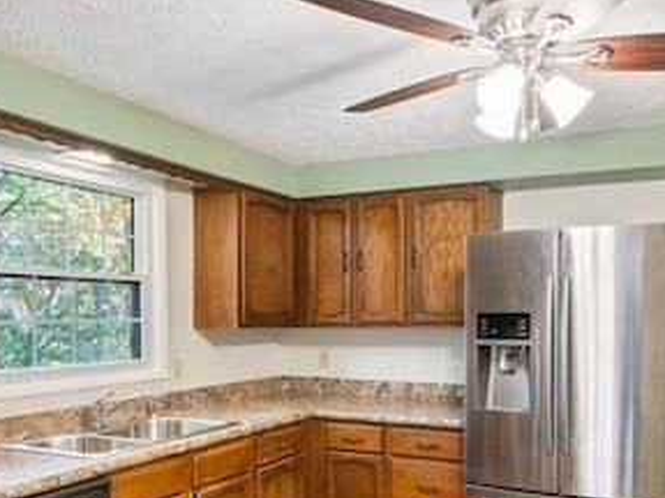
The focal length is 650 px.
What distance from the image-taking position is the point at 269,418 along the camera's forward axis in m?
3.21

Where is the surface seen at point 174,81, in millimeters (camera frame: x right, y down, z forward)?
(-612, -647, 2746)

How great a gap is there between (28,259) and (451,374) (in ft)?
7.52

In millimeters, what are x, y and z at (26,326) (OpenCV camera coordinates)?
(-1299, 350, 2906)

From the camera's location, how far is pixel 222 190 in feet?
11.9

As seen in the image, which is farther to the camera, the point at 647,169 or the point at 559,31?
the point at 647,169

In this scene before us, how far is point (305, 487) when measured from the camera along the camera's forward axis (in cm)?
345

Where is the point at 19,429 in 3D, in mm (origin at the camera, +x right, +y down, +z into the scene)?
(-1263, 753, 2709)

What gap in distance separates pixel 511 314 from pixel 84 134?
6.32ft

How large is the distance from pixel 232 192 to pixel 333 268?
0.74m

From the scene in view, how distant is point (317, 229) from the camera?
4015 millimetres

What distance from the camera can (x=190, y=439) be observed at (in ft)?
8.86

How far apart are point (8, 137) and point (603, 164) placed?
8.70 ft

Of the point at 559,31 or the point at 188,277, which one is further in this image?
the point at 188,277

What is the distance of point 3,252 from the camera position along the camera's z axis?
2.85 m

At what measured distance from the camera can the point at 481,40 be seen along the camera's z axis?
1.68 meters

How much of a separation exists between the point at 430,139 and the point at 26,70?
1837mm

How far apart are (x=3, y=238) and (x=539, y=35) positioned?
228cm

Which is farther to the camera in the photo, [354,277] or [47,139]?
[354,277]

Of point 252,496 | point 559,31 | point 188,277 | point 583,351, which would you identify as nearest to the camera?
point 559,31

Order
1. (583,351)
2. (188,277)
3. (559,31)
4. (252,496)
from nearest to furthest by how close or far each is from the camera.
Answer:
(559,31), (583,351), (252,496), (188,277)

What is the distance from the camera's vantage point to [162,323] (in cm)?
350

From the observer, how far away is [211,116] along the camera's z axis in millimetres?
3195
